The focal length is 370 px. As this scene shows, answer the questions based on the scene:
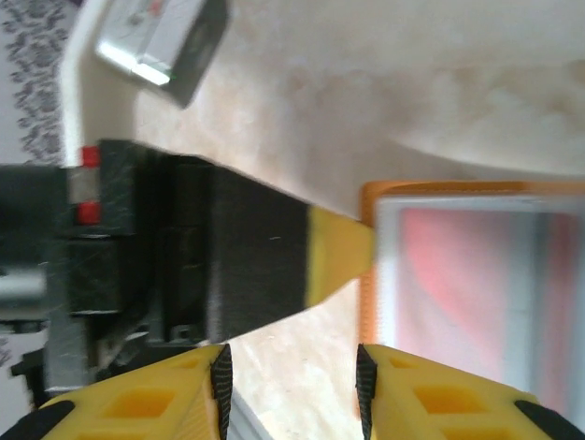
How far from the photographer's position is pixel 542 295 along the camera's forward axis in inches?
4.82

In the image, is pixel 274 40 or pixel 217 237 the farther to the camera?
pixel 274 40

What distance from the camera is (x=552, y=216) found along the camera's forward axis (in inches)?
4.59

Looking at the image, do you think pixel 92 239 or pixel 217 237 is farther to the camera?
pixel 217 237

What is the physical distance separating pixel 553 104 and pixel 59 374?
16.0cm

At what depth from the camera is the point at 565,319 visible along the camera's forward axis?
118mm

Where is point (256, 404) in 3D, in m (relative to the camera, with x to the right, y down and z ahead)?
(-0.029, 0.151, 0.298)

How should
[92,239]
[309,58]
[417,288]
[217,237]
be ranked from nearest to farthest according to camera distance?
[92,239], [217,237], [417,288], [309,58]

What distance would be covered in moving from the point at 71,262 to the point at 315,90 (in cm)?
14.4

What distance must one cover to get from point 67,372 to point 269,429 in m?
0.235

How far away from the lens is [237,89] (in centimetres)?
24.9

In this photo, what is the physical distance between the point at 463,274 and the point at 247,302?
0.086 m

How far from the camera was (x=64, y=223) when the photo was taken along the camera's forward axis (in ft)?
0.306

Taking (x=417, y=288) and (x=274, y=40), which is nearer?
(x=417, y=288)

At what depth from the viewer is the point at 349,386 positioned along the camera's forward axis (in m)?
0.206

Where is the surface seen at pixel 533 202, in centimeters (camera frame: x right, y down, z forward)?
(8.0, -0.6, 12.1)

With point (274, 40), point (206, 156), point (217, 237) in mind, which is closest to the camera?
point (217, 237)

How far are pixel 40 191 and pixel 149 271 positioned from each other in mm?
44

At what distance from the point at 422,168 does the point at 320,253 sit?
62 mm

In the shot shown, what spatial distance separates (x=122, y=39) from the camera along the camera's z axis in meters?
0.109

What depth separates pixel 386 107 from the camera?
16.0 centimetres

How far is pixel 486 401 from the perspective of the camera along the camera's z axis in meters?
0.063

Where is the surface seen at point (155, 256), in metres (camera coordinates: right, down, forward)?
(-0.043, 0.011, 0.116)
